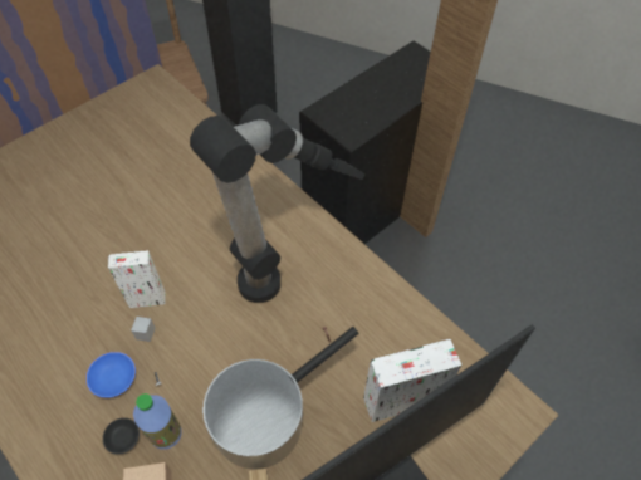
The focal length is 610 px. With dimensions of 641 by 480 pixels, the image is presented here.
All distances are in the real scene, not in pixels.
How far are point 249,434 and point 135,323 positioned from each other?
14.48 inches

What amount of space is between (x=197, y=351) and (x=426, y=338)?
536 mm

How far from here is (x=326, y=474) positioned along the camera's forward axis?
2.824ft

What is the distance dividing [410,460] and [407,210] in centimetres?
154.7

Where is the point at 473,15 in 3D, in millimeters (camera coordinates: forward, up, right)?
(1803, 657, 447)

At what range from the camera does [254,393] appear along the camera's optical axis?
1.34 m

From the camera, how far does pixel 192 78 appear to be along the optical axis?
8.493ft

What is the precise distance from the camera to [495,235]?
8.863ft

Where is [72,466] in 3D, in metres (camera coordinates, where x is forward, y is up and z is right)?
(1.248, -0.475, -0.519)

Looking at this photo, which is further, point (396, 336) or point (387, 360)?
point (396, 336)

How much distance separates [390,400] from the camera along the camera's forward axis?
3.992 ft

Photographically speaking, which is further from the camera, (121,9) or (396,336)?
(121,9)

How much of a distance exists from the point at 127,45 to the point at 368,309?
110.1cm

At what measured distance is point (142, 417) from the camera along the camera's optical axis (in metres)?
1.15

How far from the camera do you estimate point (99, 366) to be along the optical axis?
136.3cm

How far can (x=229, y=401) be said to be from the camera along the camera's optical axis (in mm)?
1328
